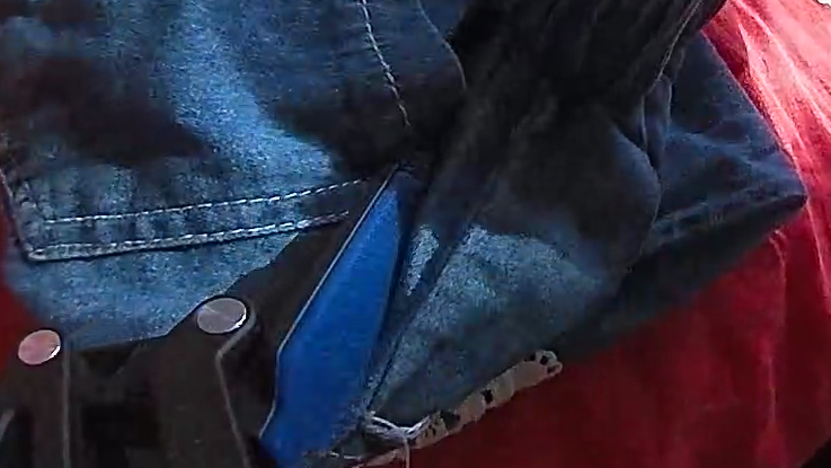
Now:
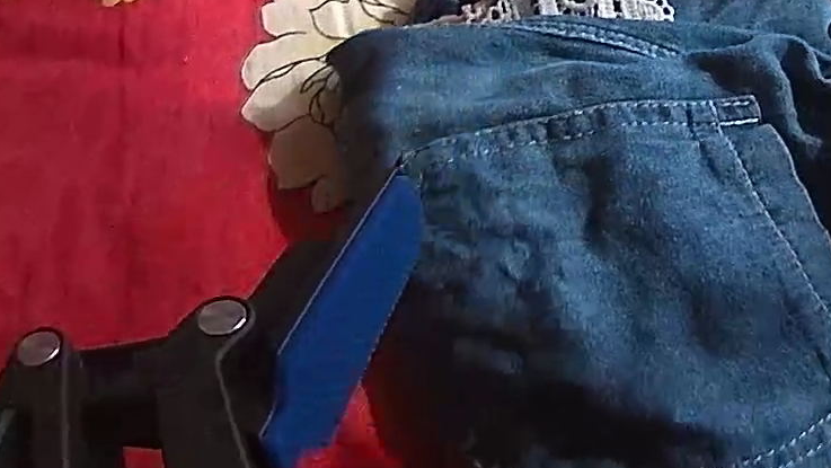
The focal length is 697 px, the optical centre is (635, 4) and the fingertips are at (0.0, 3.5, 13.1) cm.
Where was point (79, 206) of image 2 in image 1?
out of view
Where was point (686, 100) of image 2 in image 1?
out of view
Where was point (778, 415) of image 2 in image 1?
[301, 152]
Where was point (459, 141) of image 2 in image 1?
out of view
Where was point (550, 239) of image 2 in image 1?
out of view
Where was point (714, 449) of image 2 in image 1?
[219, 171]
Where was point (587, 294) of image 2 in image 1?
out of view
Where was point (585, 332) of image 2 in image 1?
out of view
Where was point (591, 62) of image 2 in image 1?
out of view
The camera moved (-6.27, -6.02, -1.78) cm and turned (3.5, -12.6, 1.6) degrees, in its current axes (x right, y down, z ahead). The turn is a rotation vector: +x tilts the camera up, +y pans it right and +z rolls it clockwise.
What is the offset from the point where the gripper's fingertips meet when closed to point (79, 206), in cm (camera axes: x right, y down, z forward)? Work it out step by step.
Same point in image 1: out of view, so can't triangulate
Depth: about 15.3 cm
Right of the camera: about -16.8 cm
Down from the camera: about 6.1 cm
From the fingertips = (right, down, depth) - fingertips = (-16.8, 6.1, 15.3) - (0.0, 3.5, 13.1) = (-16.8, 2.6, 2.2) cm
Is that point where the fingertips would close? no
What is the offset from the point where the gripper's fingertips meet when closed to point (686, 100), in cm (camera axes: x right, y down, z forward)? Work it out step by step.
Same point in image 1: out of view, so can't triangulate
Depth: about 18.4 cm
Right of the camera = (x - centre x) * depth / focal length = (686 - 635) * 18.4 / 697 = 1.3 cm
Down from the camera = (y - centre y) * depth / focal length = (100 - 4) * 18.4 / 697 = 2.5 cm
From the fingertips = (right, down, depth) - fingertips = (1.3, 2.5, 18.4) - (0.0, 3.5, 13.1) = (1.3, -1.0, 5.3) cm
Is that point where the fingertips would close? no
